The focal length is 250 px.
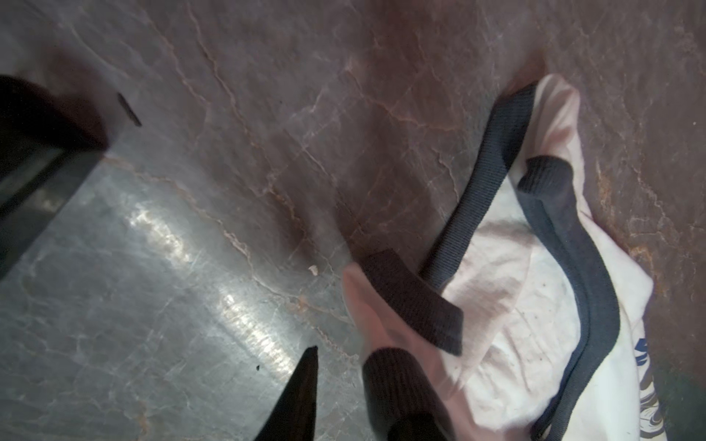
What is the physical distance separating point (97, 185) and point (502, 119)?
0.18 metres

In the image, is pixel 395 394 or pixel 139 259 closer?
pixel 395 394

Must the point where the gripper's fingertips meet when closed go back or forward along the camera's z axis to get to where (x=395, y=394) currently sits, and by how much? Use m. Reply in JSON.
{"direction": "back", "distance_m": 0.023}

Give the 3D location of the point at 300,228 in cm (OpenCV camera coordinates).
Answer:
(-2.4, 0.4, 11.6)

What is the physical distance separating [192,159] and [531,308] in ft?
0.71

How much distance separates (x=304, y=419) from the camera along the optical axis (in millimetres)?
69

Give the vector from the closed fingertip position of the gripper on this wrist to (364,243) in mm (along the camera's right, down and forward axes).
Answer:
(8, -39, 33)

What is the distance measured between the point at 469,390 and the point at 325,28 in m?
0.21

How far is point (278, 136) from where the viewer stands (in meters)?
0.10

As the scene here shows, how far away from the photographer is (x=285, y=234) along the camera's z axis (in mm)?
115

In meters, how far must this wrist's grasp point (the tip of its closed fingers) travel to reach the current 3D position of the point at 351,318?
0.03

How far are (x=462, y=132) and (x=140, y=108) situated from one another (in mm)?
138

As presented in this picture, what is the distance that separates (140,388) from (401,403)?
0.12 m

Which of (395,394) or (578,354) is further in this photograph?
(578,354)

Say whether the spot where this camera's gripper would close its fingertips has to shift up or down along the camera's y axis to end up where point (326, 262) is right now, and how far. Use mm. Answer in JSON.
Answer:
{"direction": "up", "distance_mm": 30}

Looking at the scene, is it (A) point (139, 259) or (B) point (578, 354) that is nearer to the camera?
(A) point (139, 259)

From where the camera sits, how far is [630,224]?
0.609 ft

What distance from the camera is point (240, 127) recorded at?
0.10 metres

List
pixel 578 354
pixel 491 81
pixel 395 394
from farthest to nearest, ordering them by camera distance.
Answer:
1. pixel 578 354
2. pixel 491 81
3. pixel 395 394

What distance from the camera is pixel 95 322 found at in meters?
0.10

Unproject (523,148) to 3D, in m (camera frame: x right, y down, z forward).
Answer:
(0.086, -0.033, 0.124)

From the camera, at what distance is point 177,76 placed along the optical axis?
89 millimetres

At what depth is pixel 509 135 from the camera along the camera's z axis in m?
0.12

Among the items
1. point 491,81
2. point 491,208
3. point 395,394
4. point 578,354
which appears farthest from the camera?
point 578,354

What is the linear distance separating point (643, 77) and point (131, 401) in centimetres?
32.4

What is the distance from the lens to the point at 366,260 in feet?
0.42

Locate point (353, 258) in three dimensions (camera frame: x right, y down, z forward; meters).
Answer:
(0.002, 0.019, 0.128)
